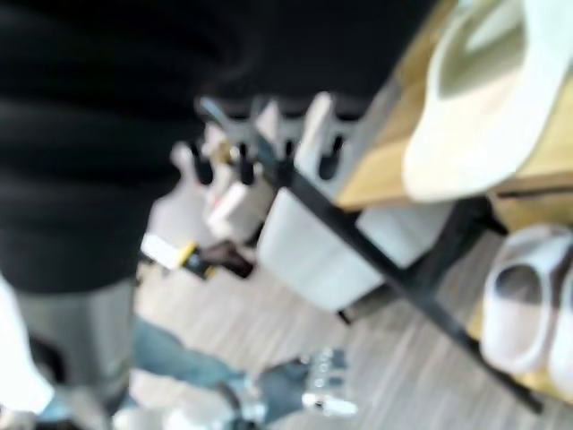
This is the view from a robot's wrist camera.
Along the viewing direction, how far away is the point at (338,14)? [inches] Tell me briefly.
2.4 in from the camera.
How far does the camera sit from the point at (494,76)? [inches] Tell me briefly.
10.8 in from the camera.
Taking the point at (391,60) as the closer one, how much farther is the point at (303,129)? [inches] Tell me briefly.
Approximately 2.4 in.
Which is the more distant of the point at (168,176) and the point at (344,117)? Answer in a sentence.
I'd go with the point at (344,117).
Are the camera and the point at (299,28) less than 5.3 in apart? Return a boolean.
true
